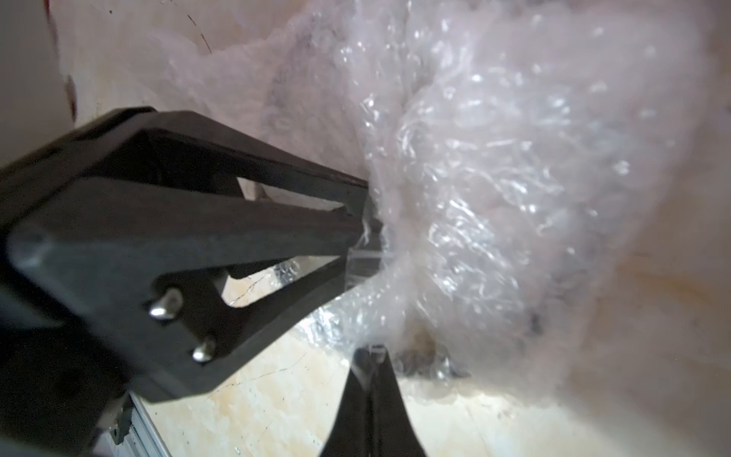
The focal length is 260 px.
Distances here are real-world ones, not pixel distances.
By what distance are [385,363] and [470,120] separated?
0.075 m

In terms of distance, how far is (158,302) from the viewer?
0.065m

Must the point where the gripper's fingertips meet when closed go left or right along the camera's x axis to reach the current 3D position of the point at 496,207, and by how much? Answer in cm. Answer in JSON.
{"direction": "right", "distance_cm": 3.4}

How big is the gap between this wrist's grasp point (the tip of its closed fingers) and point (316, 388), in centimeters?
8.6

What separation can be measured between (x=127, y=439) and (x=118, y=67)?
1.355 ft

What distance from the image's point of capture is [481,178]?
0.221 feet

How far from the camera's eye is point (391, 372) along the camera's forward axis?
0.084 m

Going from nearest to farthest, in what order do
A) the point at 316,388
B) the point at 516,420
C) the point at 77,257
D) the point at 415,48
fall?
the point at 77,257 < the point at 415,48 < the point at 516,420 < the point at 316,388

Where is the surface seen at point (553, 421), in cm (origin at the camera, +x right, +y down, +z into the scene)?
(7.3, 7.1, 10.0)

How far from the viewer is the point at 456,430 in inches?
4.67

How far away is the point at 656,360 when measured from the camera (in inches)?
3.31

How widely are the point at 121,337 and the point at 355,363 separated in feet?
0.217

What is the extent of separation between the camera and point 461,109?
0.066m

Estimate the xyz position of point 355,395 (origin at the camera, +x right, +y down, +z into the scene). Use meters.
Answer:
(-0.003, 0.047, 0.075)

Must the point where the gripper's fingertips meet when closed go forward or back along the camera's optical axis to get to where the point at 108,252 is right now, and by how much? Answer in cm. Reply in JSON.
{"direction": "back", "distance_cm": 4.1}

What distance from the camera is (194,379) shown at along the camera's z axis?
80 millimetres

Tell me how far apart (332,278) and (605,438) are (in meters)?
0.112

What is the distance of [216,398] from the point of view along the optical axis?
0.223 m

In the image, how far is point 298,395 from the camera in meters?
0.170

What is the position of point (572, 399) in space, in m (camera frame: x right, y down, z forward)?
(0.078, 0.061, 0.096)

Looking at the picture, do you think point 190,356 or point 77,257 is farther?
point 190,356

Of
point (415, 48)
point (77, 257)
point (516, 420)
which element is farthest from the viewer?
point (516, 420)

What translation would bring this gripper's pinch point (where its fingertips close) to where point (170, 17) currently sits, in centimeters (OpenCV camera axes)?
(-16.6, -21.5, 12.1)

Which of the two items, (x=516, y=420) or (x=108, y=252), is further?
(x=516, y=420)

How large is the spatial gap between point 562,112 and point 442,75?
3.0 centimetres

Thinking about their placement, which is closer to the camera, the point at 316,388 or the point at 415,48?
the point at 415,48
